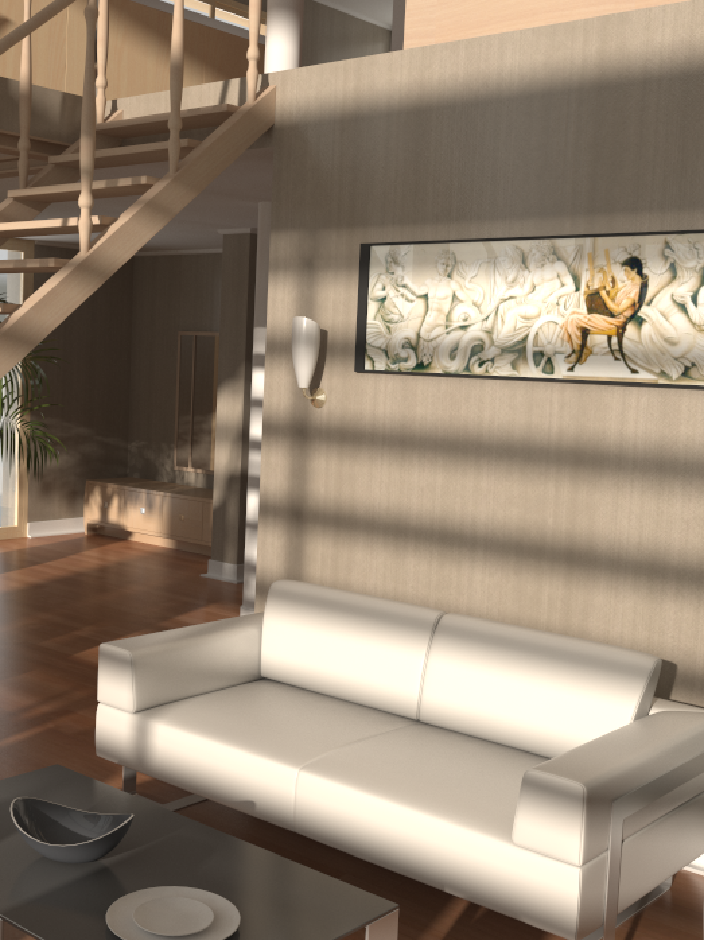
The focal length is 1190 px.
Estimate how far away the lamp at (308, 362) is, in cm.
467.4
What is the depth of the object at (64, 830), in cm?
294.3
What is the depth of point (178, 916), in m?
2.612
